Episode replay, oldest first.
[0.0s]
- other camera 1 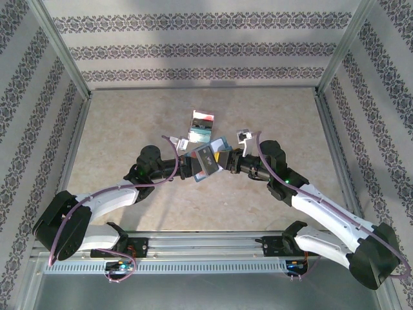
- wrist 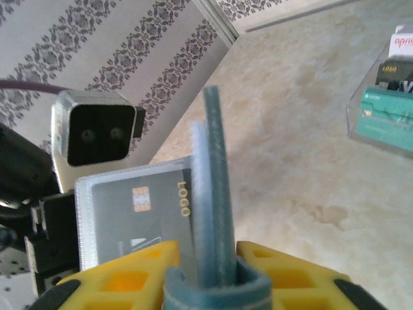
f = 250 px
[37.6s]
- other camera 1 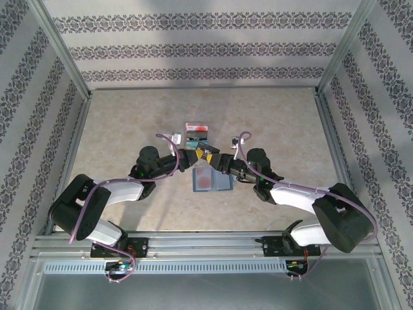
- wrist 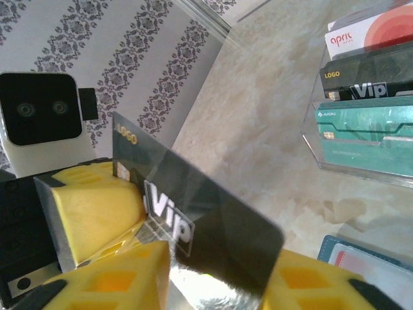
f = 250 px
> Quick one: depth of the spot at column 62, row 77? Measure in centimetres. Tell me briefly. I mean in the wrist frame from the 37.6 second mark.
Maybe 15.6 cm.
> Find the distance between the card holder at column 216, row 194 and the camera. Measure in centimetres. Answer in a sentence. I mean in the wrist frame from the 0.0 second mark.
It's roughly 8.2 cm from the lens.
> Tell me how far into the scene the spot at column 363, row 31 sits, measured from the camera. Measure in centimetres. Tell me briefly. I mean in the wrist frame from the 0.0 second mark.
Approximately 44.1 cm.
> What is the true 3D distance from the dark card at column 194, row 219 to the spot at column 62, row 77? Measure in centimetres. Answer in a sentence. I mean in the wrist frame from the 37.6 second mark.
The distance is about 13.4 cm.
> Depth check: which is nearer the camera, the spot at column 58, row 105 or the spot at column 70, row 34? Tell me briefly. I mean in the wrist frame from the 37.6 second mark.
Looks like the spot at column 58, row 105.
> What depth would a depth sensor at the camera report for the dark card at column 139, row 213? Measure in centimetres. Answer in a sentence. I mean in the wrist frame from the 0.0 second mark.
I'd estimate 12.1 cm.
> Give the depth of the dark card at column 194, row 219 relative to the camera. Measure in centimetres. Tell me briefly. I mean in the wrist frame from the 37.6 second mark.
8.0 cm, roughly.
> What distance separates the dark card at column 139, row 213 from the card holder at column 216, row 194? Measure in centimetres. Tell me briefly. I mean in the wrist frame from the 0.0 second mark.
About 5.5 cm, straight-line.
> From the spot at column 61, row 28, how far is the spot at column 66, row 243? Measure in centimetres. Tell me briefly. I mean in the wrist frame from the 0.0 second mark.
Estimated: 62.6 cm.
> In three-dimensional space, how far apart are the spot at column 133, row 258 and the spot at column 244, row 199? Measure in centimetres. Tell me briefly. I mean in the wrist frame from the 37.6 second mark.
About 27.9 cm apart.
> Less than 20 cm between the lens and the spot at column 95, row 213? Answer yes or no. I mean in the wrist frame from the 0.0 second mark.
Yes.
